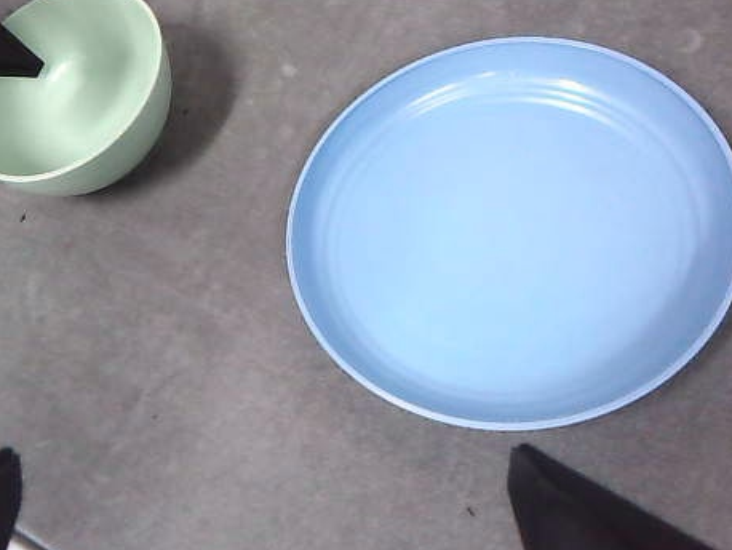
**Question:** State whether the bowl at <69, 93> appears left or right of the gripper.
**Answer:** Left, no doubt.

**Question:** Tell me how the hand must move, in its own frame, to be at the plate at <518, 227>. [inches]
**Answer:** It's 4.8 inches right, 0.9 inches down and 9.2 inches forward in the gripper's frame.

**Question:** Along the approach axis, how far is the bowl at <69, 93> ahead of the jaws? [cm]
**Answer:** About 37.7 centimetres.

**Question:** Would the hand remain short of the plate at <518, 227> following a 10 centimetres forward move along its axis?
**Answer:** Yes

